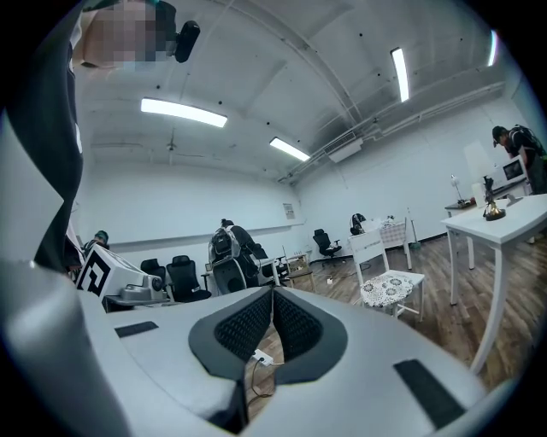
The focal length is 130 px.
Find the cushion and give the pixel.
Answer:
(391, 288)

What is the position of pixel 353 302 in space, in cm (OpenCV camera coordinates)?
(100.5, 101.8, 132.1)

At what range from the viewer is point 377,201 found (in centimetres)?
295.7

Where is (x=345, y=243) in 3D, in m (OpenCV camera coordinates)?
(2.229, 0.665, 3.670)

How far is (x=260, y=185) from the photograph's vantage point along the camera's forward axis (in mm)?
3770

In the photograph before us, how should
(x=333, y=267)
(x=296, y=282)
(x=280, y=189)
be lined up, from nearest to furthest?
(x=296, y=282) < (x=333, y=267) < (x=280, y=189)

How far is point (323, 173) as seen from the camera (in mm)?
4031

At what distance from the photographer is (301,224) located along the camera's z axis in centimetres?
452.4

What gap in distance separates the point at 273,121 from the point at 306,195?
2.777 meters

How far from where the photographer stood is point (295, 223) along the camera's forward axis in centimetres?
432.3

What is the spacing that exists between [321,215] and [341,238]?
997mm

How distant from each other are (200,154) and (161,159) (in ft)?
2.983

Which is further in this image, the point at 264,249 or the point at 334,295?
the point at 264,249

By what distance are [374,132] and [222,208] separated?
4178mm

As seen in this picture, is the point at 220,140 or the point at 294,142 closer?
the point at 220,140

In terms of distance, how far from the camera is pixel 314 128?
2774 mm

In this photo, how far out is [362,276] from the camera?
1.974m

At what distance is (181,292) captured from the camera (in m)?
1.726
